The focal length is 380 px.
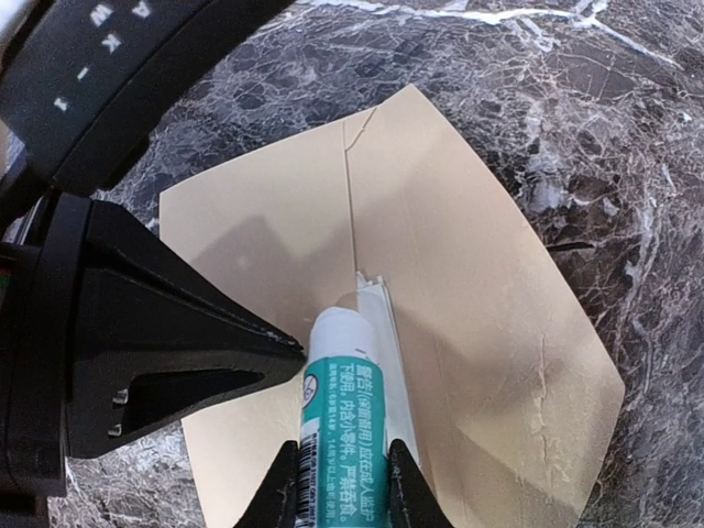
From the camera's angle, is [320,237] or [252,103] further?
[252,103]

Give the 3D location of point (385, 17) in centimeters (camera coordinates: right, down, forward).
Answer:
(2.0, -11.2, 14.5)

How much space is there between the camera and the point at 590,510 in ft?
0.30

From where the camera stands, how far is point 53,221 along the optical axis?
0.227 feet

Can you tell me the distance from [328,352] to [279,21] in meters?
0.16

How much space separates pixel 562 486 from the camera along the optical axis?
0.10 m

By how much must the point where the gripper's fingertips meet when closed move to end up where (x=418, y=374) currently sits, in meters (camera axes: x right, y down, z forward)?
(0.024, -0.016, 0.024)

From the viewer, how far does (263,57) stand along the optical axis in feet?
0.53

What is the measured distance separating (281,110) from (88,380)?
5.11 inches

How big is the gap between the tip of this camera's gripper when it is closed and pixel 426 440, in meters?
0.03

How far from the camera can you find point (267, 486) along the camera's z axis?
0.226 feet

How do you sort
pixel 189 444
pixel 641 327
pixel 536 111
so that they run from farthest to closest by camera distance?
pixel 189 444
pixel 536 111
pixel 641 327

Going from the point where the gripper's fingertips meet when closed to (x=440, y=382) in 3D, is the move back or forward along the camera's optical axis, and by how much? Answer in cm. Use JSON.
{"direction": "forward", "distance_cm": 2.1}

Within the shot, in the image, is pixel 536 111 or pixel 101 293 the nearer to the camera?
pixel 101 293

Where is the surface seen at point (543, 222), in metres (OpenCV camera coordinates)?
(0.068, -0.014, 0.114)

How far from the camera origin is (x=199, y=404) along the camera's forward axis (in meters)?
0.11

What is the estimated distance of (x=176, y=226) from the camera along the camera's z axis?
0.522 ft

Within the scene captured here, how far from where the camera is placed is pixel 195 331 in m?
0.08

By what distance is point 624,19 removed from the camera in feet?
0.36

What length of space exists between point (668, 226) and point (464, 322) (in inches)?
3.32

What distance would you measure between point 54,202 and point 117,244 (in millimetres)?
30

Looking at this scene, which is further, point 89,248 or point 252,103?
point 252,103

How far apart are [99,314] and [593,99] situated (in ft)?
0.55

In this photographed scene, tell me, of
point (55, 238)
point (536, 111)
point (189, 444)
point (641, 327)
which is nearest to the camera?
point (55, 238)

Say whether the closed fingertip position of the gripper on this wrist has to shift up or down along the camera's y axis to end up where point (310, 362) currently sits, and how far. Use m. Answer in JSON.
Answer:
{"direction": "up", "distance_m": 0.025}

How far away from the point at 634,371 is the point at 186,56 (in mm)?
143

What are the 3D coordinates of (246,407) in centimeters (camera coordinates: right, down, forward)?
(-3.6, 5.5, 13.4)
